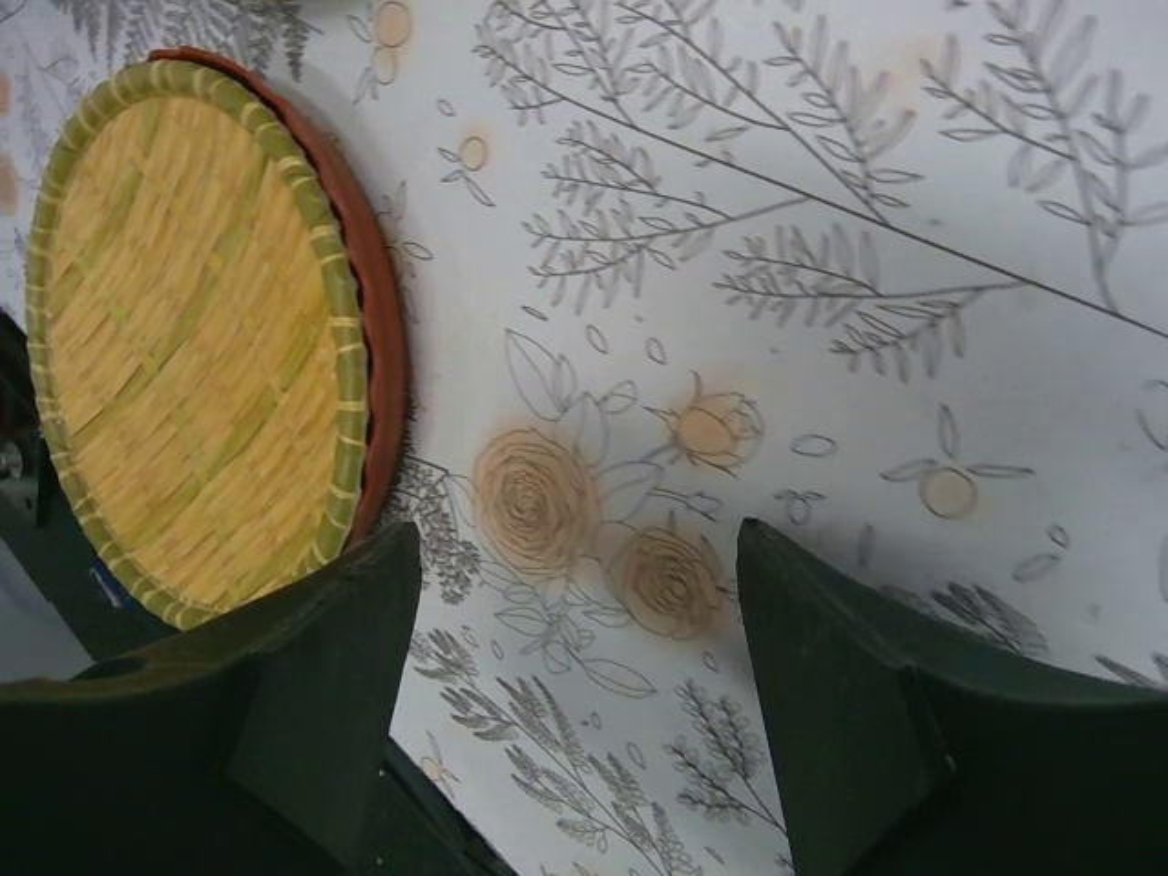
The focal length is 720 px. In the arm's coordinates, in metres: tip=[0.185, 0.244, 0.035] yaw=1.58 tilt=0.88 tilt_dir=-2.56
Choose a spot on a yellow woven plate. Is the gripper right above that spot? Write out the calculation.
Yellow woven plate: at (196, 347)
Where the gripper would land: (634, 513)
Gap right in the picture ~ -0.162 m
Gap up in the picture ~ 0.036 m
Picture right, in the arm's axes = (cos(yaw), sin(yaw)) = (cos(1.58), sin(1.58)) = (-0.009, 1.000)
Picture up, in the arm's axes = (-sin(yaw), cos(yaw)) = (-1.000, -0.009)
Move = gap right * picture right + gap up * picture up = -0.162 * (-0.009, 1.000) + 0.036 * (-1.000, -0.009) = (-0.035, -0.162) m
Target = tip + move = (0.185, 0.244) + (-0.035, -0.162) = (0.150, 0.082) m
Length of the move = sqrt((-0.035)**2 + (-0.162)**2) = 0.166 m
Lined up (within 0.02 m)? 0.166 >= 0.02, so no
